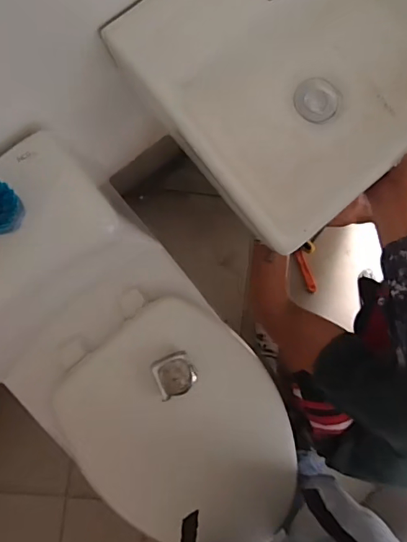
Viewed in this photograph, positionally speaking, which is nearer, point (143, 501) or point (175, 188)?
point (143, 501)

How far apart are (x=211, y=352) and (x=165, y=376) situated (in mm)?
93

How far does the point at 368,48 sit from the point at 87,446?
742mm

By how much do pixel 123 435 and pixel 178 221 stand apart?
0.58m

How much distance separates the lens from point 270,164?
0.54 metres

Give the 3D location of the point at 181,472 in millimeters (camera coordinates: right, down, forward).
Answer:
(-36, 332, 864)

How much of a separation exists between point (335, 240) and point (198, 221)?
37.0 centimetres

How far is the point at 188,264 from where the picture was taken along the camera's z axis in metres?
1.30

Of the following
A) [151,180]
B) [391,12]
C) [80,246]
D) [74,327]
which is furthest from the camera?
[151,180]

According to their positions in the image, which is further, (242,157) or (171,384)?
(171,384)

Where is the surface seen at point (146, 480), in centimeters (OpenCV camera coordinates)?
(-9.3, 33.6, 84.7)

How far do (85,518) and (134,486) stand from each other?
56.6cm

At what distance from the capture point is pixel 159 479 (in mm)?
851

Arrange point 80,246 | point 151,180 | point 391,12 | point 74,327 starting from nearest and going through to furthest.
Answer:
point 391,12, point 80,246, point 74,327, point 151,180

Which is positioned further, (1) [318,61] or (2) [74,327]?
(2) [74,327]

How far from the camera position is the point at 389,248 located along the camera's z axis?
463 millimetres

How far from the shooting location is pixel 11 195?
493 mm

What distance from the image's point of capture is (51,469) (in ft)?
4.20

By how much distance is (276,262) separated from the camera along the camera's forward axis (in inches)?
30.34

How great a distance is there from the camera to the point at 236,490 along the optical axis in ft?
2.90

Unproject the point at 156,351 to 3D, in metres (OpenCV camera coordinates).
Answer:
(-0.080, 0.132, 0.856)

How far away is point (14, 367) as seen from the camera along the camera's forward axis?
0.82 metres

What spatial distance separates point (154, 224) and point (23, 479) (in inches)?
27.72
